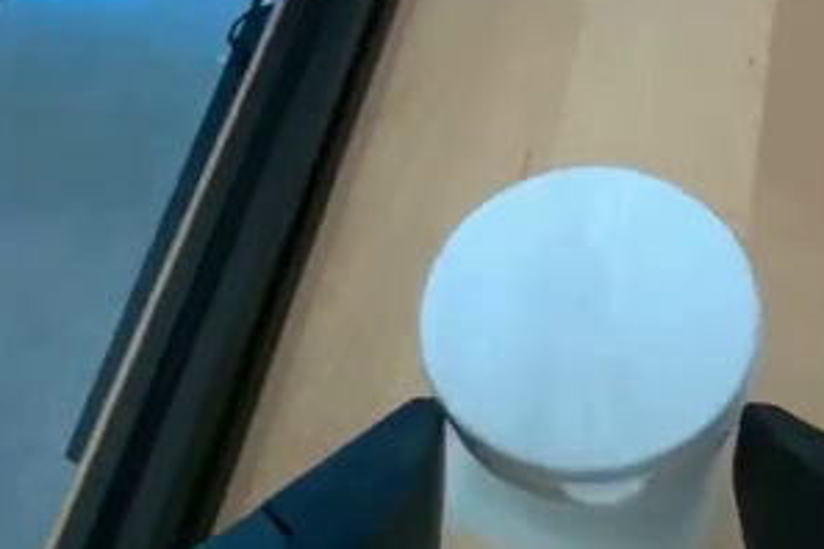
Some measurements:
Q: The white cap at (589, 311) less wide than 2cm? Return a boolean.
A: false
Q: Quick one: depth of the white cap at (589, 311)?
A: From the viewpoint of this photo, the white cap at (589, 311) is 98mm away.
